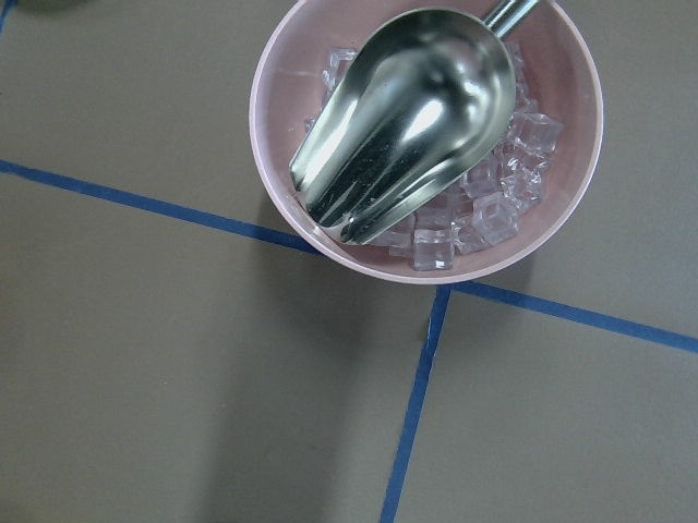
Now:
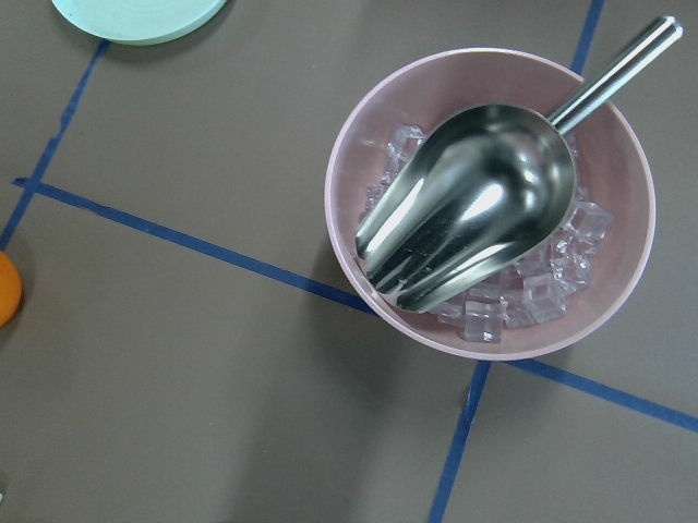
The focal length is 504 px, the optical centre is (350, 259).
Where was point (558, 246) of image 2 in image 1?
[509, 164]
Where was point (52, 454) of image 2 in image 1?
[6, 430]
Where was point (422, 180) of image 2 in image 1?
[355, 102]
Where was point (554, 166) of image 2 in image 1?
[494, 73]
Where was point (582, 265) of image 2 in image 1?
[534, 180]
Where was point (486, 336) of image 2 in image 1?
[438, 263]
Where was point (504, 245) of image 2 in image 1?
[447, 165]
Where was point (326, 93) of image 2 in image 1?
[256, 25]
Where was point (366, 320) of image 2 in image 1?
[319, 263]
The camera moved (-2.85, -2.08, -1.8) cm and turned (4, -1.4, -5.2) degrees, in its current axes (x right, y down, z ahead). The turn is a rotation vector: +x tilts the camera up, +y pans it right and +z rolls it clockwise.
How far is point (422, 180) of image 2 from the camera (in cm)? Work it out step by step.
In image 1: (355, 102)
Lens distortion: small
Corrected for the turn = (355, 102) rotated by (-4, 1.4, 5.2) degrees = (379, 141)
Shift in x = 379 − 422 = -43 px
Pixels from centre = 379 − 350 = 29 px
Depth = (focal length × move right − pixels from centre × move ahead) / shift = (504 × (-2.85) − 29 × (-1.8)) / (-43) = (-1436.4 − (-52.2)) / (-43) = -1384.2 / (-43) = 32.2 cm
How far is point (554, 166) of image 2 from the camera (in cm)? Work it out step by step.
In image 1: (494, 73)
Lens distortion: small
Corrected for the turn = (494, 73) rotated by (-4, 1.4, 5.2) degrees = (519, 125)
Shift in y = 125 − 166 = -41 px
Pixels from centre = 125 − 259 = -134 px
Depth = (focal length × move down − pixels from centre × move ahead) / shift = (504 × (-2.08) − (-134) × (-1.8)) / (-41) = (-1048.32 − 241.2) / (-41) = -1289.52 / (-41) = 31.5 cm
